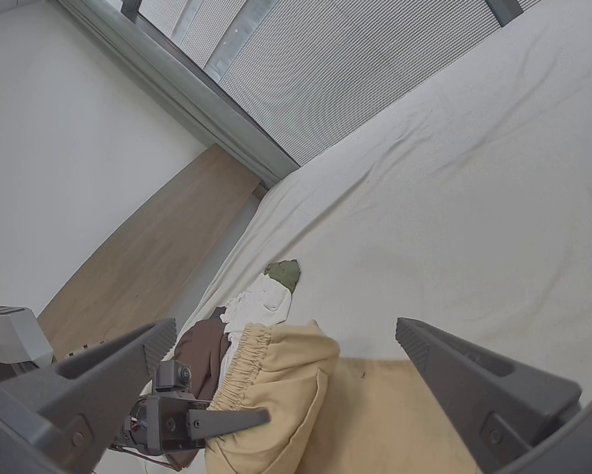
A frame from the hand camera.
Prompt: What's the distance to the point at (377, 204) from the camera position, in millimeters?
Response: Maybe 519 mm.

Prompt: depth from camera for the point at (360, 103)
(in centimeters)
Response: Looks like 107 cm.

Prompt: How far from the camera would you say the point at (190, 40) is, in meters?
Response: Depth: 1.05 m.

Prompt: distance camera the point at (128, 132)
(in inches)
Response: It's roughly 43 in from the lens.

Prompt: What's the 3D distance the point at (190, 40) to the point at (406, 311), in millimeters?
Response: roughly 1659 mm

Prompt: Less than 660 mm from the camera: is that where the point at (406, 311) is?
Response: yep

